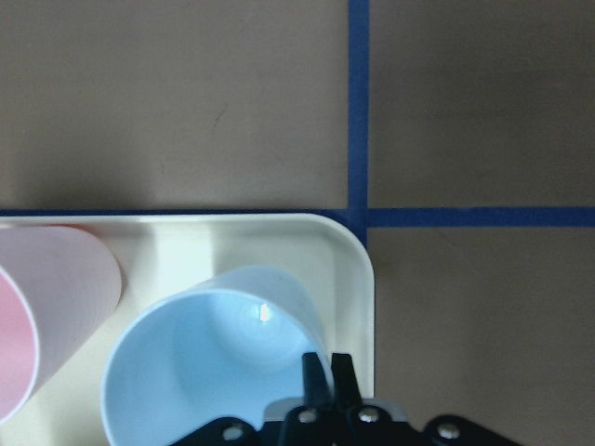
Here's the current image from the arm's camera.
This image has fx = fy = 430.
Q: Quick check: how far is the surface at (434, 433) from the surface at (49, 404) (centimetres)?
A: 27.0 centimetres
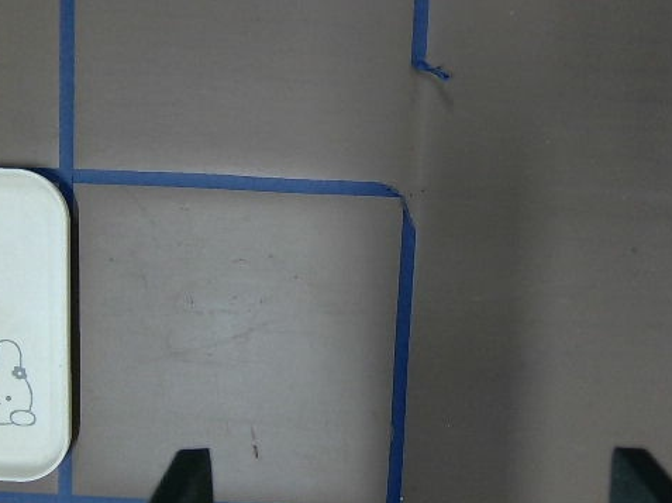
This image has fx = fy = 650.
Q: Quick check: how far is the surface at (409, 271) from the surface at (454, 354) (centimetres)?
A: 6.9 centimetres
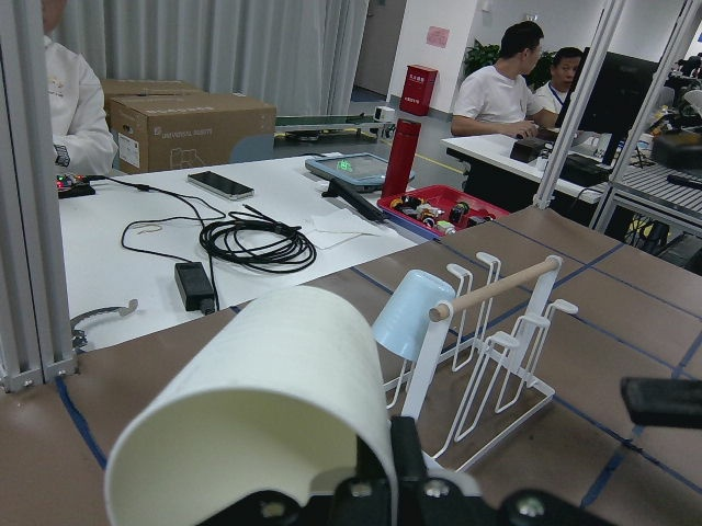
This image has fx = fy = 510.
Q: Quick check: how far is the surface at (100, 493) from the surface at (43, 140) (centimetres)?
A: 30.3 centimetres
